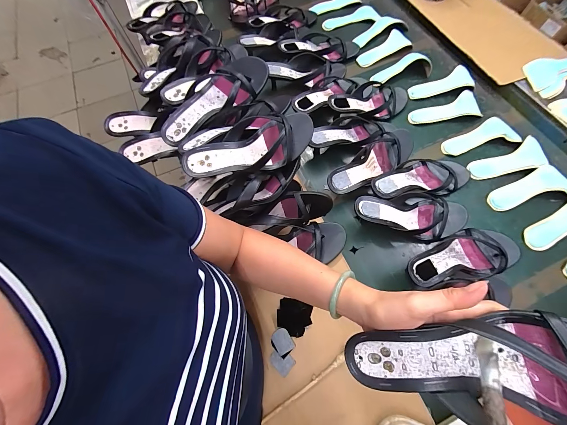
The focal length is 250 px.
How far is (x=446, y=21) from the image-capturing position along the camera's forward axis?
0.84m

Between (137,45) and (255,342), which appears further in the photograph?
(137,45)

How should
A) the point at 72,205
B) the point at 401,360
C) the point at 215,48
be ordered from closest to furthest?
the point at 72,205 < the point at 401,360 < the point at 215,48

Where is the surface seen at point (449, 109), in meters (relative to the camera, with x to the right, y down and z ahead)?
(0.429, -0.267, 0.652)

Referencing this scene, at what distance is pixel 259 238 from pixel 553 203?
63.5 centimetres

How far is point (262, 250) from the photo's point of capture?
35.3 centimetres

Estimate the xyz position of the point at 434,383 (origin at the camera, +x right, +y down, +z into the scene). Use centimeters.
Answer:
(14.0, 15.9, 23.5)

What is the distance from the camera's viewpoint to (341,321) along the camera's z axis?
1.443 ft

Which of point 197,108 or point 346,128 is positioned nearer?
point 197,108

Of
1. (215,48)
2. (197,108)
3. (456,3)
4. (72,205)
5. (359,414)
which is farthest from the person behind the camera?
(456,3)

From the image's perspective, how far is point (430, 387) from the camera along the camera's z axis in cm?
23.5

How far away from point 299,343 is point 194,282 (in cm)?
28.6

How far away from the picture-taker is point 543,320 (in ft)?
0.70

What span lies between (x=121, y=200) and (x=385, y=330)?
10.50 inches

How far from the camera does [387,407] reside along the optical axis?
1.300 feet

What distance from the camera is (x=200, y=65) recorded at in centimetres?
56.1

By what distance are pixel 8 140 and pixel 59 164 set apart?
3.0 cm

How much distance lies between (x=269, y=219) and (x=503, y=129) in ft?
2.06

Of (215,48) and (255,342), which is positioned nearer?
(255,342)

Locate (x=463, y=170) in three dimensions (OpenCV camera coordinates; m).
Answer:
(0.410, -0.095, 0.576)

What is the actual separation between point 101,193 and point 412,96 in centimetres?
75.7

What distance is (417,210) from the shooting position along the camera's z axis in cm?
54.5

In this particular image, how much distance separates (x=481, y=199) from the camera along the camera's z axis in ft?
1.83
